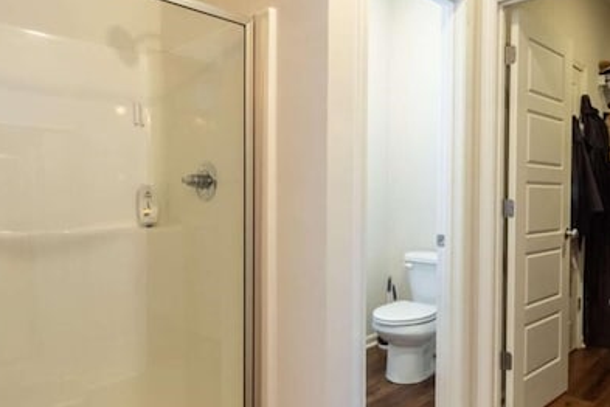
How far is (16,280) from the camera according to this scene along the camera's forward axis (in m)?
1.75

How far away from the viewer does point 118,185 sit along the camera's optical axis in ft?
6.65

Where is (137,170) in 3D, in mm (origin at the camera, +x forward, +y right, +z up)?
(2071, -742, 149)

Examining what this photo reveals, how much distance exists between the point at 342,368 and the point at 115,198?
3.89ft

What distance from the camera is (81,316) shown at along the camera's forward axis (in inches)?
75.3

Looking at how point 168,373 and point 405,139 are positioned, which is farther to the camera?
point 405,139

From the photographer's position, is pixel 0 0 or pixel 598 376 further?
pixel 598 376

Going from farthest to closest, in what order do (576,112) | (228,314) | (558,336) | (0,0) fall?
(576,112), (558,336), (228,314), (0,0)

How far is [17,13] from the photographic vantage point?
62.2 inches

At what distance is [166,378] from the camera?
2.00 m

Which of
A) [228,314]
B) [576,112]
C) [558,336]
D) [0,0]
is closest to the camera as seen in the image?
[0,0]

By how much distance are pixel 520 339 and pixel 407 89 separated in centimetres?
195

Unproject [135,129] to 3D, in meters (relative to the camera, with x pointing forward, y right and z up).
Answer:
(2.05, -0.74, 0.33)

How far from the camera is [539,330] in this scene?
240 centimetres

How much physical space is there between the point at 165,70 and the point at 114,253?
81 centimetres

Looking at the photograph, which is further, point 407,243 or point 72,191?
point 407,243

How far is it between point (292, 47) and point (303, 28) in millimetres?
75

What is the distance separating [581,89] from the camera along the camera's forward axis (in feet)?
10.8

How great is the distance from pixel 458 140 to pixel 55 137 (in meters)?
1.71

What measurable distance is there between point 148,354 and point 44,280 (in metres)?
0.53

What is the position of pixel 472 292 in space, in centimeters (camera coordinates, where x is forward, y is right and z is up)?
(219, 78, -41)

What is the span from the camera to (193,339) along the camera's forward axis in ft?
6.41

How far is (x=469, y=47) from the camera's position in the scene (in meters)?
2.12
